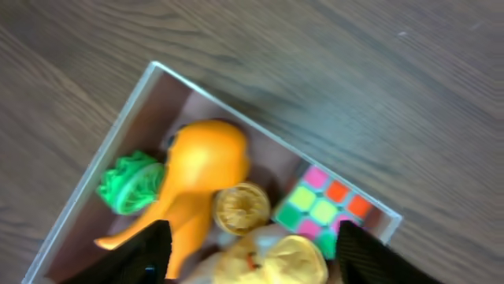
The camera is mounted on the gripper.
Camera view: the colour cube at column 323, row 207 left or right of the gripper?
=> right
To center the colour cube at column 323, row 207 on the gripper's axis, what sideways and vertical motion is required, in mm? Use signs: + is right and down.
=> (+56, +56)
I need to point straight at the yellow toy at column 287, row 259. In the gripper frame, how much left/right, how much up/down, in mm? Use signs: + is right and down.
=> (+28, +88)
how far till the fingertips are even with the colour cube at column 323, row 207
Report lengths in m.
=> 0.085
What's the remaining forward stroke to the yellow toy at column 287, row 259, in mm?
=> 65
